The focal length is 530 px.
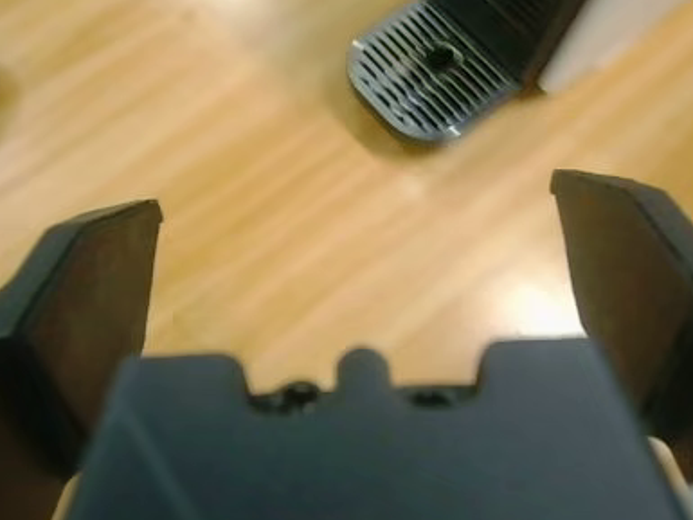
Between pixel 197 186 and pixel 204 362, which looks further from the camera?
pixel 197 186

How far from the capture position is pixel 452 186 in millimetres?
310

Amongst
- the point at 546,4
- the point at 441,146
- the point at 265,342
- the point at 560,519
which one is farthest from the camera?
the point at 441,146

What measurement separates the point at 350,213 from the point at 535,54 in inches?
5.12

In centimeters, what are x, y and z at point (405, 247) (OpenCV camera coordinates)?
(3.4, -0.7, 30.0)

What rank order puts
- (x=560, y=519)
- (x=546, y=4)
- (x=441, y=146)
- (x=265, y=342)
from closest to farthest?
(x=560, y=519) → (x=546, y=4) → (x=265, y=342) → (x=441, y=146)

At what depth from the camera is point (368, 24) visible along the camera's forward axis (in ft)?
1.11

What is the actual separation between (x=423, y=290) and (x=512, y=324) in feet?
0.17

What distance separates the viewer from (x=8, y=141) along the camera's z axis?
0.32 metres

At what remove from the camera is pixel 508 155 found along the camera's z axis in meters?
0.32

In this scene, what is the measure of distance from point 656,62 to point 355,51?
0.636 feet

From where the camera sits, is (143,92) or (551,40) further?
(143,92)

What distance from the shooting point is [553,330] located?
28.8 centimetres

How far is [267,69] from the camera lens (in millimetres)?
330

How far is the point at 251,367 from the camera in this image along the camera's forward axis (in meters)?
0.28

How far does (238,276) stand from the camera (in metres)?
0.30

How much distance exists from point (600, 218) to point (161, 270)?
0.808ft

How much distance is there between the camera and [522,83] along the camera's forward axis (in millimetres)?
299

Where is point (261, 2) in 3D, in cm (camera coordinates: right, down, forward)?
(-5.5, -16.7, 34.2)

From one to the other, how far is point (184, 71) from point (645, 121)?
11.23 inches

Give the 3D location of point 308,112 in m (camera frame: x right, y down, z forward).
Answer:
(-0.023, -0.090, 0.322)

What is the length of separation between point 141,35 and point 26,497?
322 millimetres
